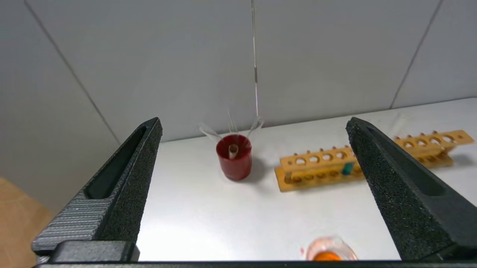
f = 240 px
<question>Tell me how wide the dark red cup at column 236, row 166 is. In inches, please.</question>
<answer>2.9</answer>
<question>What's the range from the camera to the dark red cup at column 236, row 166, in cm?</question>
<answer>54.8</answer>
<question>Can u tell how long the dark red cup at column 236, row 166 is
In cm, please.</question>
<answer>11.1</answer>
